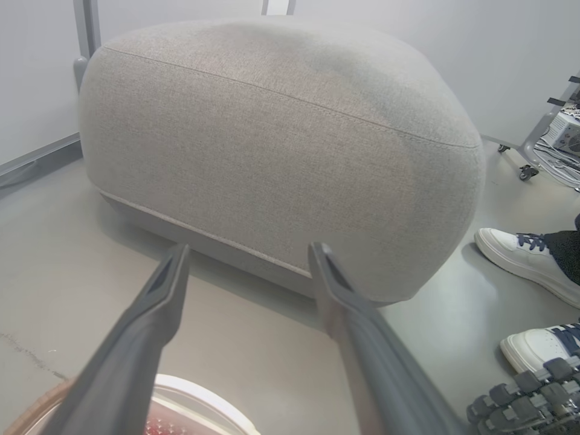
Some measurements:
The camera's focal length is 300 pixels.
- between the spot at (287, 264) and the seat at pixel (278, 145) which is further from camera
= spot at (287, 264)
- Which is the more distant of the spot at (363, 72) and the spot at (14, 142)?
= spot at (14, 142)
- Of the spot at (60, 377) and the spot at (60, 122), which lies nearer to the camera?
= spot at (60, 377)
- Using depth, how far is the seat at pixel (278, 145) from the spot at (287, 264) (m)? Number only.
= 0.16
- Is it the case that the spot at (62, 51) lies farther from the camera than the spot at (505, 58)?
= No.
